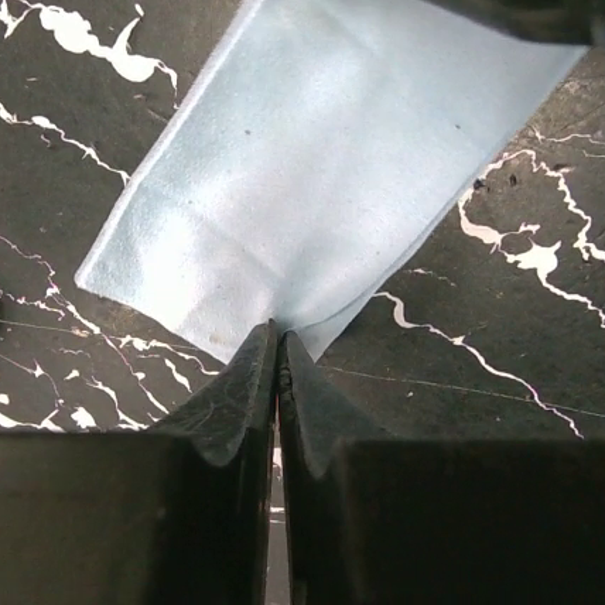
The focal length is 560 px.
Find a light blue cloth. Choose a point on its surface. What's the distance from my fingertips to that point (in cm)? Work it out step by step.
Where the fingertips would meet: pixel (272, 340), depth ≈ 14.9 cm
Light blue cloth: pixel (348, 106), depth ≈ 12.4 cm
Ahead = object depth - fingertip depth = 12.4 - 14.9 = -2.5 cm
Right of the fingertips ≈ 1.7 cm
Down from the fingertips ≈ -5.5 cm
Straight-line distance = √(ahead² + right² + down²) = √((-2.5)² + 1.7² + (-5.5)²) = 6.3 cm
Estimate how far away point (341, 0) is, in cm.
11.6
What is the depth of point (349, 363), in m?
0.153
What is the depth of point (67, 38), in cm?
12.8
